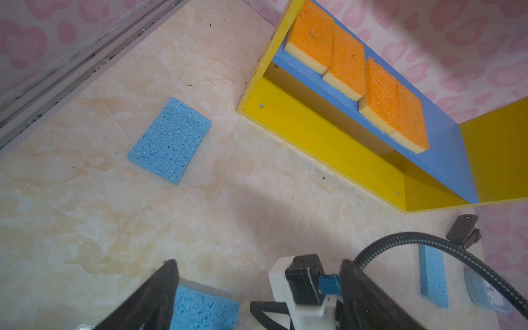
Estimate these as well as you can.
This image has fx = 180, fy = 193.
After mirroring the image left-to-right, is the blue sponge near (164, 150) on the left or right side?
right

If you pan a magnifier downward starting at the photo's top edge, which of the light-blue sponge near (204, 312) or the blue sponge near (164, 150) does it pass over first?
the blue sponge

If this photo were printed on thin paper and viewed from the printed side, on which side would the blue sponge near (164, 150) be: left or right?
left

